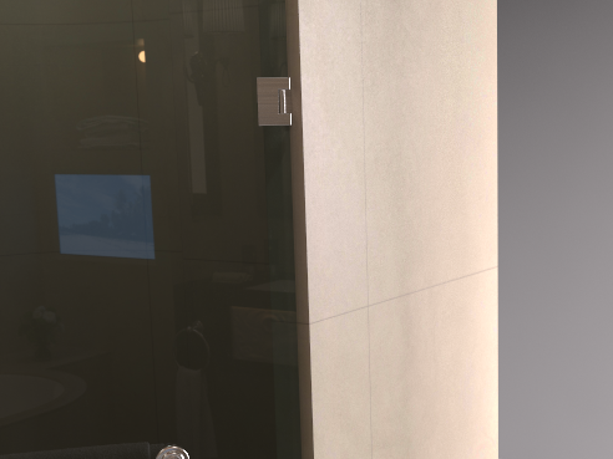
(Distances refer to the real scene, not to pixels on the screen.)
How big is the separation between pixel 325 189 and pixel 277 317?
293cm

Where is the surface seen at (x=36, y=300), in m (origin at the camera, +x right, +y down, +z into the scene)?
(-1.21, 0.32, 5.05)

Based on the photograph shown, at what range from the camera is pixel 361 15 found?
2.09 metres

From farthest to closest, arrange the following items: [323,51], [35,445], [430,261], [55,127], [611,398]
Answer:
[55,127] > [35,445] > [611,398] > [430,261] > [323,51]

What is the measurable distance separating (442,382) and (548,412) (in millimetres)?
2442

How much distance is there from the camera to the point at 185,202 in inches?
209

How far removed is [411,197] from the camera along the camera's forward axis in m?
2.27

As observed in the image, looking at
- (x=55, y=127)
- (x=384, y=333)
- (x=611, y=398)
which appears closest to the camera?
(x=384, y=333)

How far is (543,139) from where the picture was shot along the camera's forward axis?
459cm

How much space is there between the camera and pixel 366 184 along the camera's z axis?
2122 millimetres

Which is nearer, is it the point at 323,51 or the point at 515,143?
the point at 323,51

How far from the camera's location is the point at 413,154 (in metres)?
2.27

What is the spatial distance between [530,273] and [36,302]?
221 centimetres

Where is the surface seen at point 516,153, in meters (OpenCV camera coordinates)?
(0.89, -0.32, 4.67)

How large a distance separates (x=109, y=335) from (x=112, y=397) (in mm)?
289

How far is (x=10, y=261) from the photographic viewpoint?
5.03 meters

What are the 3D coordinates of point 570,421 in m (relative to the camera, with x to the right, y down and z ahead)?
(1.13, 0.82, 4.64)

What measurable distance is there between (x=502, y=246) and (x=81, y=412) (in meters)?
2.03

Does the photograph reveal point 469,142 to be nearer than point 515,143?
Yes

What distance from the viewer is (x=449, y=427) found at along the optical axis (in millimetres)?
2447

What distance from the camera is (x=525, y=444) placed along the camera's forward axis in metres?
4.77

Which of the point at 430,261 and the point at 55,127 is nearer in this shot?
the point at 430,261

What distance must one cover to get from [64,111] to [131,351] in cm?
116
